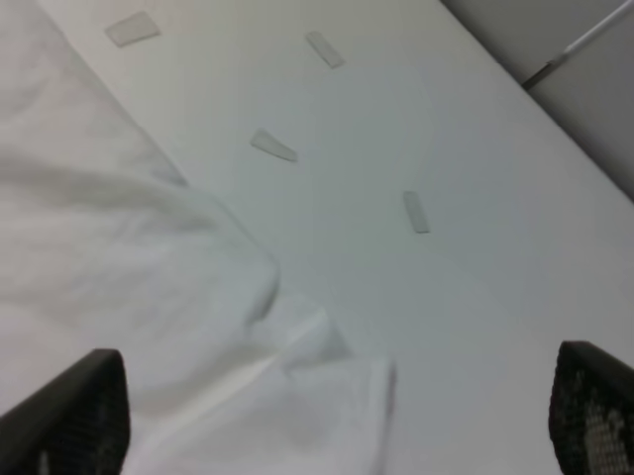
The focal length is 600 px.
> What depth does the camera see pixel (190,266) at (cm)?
approximately 33.3 centimeters
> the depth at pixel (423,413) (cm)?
approximately 36.0 centimeters
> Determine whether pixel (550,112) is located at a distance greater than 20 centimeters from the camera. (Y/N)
Y
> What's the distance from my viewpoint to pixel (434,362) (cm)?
approximately 37.6 centimeters
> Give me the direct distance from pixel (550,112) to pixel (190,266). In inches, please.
approximately 13.3 inches
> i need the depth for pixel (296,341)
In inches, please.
approximately 13.5 inches
